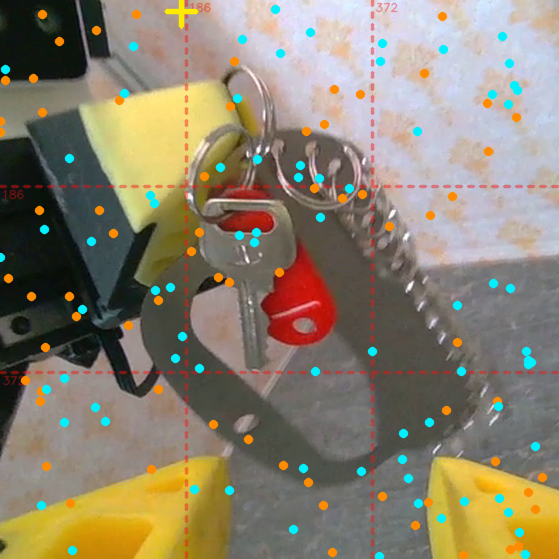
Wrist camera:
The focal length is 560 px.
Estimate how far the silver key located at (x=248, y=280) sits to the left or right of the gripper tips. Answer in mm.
20 mm left.
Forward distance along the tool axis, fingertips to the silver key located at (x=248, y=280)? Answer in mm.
Approximately 54 mm.
